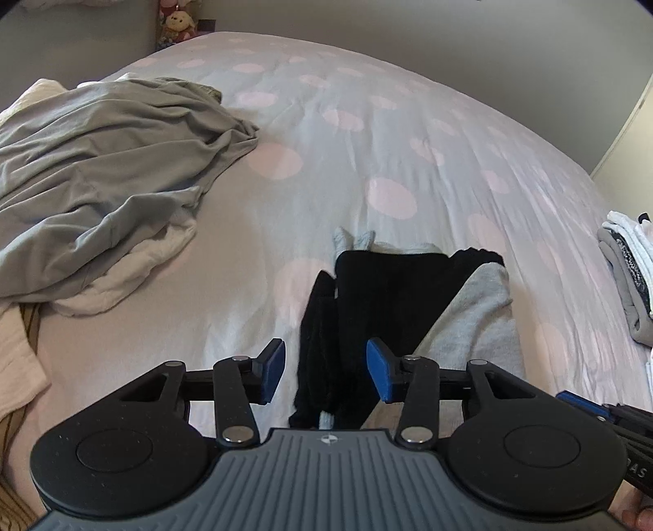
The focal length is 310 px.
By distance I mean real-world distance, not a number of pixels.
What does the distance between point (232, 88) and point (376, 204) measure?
35.6cm

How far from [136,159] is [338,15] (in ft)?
5.79

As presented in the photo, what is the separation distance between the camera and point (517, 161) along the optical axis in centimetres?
61.4

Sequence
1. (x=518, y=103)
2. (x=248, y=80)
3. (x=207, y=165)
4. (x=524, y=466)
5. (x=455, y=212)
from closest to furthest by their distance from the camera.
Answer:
(x=524, y=466) < (x=207, y=165) < (x=455, y=212) < (x=248, y=80) < (x=518, y=103)

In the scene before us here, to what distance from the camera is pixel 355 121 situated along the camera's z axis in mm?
464

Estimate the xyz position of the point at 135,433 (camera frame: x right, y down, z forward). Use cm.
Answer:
(-4.3, 3.6, 5.2)

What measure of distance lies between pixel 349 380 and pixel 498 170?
0.56 metres

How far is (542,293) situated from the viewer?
341mm

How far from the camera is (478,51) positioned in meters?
1.30

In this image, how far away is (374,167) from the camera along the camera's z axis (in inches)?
15.41

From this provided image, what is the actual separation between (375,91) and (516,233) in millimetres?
437

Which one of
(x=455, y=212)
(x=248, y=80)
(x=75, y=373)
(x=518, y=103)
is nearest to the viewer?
(x=75, y=373)

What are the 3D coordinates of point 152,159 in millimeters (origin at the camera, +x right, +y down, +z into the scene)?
(-174, -112, 253)

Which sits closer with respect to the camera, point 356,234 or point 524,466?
point 524,466

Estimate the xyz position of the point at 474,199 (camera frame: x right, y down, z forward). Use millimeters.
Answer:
(226, -112, 422)

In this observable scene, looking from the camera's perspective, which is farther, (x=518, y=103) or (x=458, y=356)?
(x=518, y=103)

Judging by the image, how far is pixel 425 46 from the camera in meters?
1.37

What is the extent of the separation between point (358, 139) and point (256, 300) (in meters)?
0.31

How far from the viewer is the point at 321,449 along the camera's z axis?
0.06m

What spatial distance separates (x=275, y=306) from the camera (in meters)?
0.24

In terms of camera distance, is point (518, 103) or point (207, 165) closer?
point (207, 165)

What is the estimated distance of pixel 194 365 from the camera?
0.20 metres

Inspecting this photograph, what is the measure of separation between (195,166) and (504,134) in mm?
870
